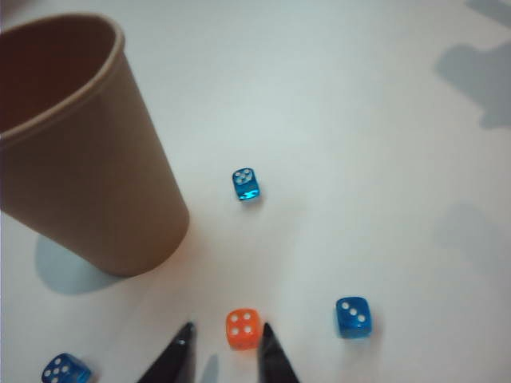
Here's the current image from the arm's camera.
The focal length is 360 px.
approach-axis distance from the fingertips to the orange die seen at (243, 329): 1.1 inches.
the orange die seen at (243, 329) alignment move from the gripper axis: 0.1 inches right, 1.2 inches down.
